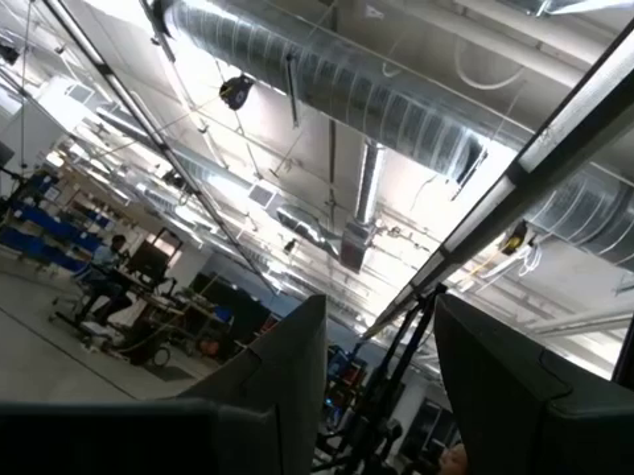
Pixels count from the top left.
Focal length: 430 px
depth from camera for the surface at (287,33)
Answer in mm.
2404 millimetres
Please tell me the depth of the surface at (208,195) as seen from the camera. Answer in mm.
5883 millimetres
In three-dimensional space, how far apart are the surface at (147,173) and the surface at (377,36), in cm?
411 centimetres
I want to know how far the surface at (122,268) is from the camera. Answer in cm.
561 centimetres
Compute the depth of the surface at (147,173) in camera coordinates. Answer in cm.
572 centimetres
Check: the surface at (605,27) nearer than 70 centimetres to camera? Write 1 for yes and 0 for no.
0
